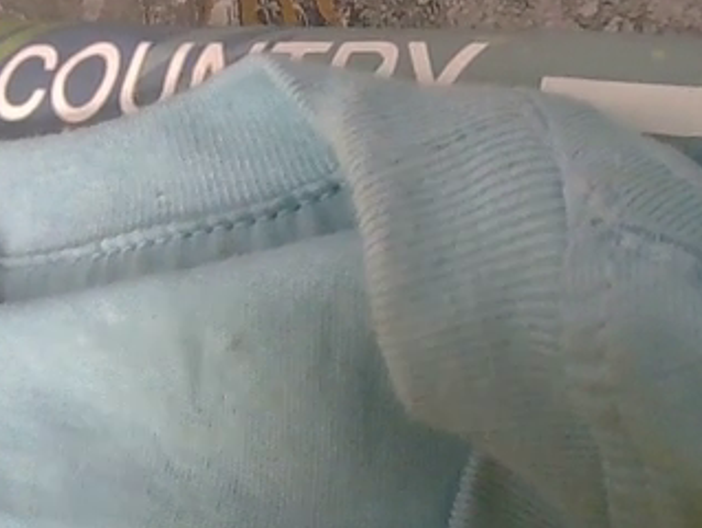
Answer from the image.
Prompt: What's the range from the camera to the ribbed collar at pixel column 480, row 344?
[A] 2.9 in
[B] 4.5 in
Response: [A] 2.9 in

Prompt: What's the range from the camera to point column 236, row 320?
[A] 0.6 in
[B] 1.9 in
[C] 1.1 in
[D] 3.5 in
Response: [D] 3.5 in

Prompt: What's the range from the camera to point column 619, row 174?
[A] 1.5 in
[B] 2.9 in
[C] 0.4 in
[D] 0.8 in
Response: [B] 2.9 in

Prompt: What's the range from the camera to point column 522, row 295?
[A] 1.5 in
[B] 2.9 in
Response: [B] 2.9 in

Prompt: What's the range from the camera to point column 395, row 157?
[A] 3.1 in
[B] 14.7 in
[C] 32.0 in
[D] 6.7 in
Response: [A] 3.1 in

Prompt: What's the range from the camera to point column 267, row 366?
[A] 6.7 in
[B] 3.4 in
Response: [B] 3.4 in

